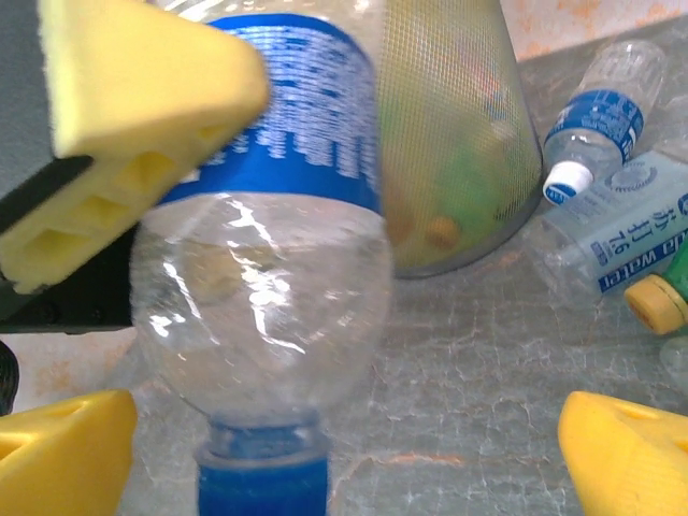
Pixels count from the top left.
Prompt: Where, left or right, would the bottle seen at (596,131) be in a top-bottom flipped copy of the picture?
[A] right
[B] left
Response: A

Prompt: Do you agree or disagree: the gripper isn't to the right of the bottle seen at (596,131) in the wrist camera image.
[A] agree
[B] disagree
Response: A

